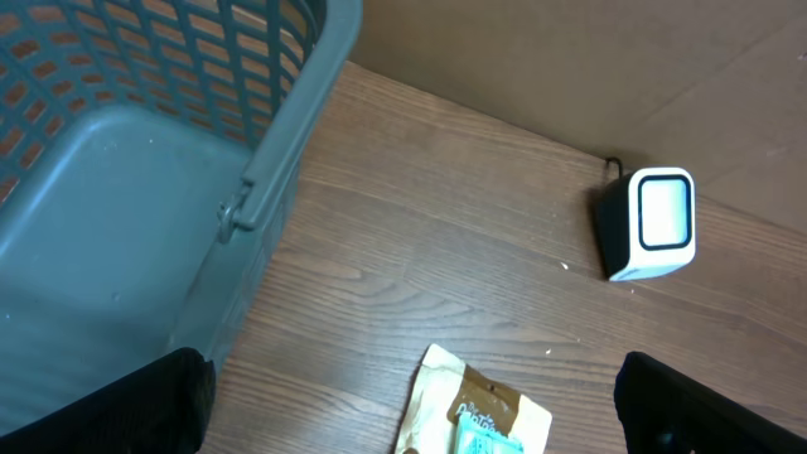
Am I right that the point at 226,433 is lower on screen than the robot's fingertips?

yes

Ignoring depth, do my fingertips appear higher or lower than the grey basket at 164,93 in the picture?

lower

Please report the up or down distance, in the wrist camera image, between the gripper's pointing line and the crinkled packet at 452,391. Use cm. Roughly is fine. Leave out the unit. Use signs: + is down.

26

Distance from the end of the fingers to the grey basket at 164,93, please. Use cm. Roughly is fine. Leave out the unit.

40

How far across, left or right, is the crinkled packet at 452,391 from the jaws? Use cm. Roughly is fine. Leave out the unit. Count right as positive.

5

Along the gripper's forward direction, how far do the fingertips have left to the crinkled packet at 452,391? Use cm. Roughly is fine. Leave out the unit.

23

